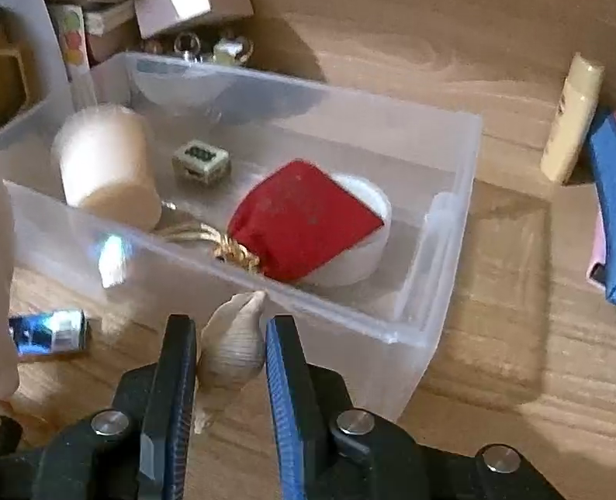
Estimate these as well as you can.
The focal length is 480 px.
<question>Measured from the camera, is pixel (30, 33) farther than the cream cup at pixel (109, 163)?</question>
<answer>yes</answer>
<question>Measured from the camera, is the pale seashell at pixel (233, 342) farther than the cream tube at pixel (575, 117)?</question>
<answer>no</answer>
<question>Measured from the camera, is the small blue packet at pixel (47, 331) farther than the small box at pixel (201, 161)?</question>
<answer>no</answer>
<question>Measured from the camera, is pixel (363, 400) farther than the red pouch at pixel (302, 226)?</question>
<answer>no</answer>
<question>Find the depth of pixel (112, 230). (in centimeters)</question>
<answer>About 18.1cm from the camera.</answer>
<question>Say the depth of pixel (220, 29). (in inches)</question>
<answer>That's 14.4in.</answer>
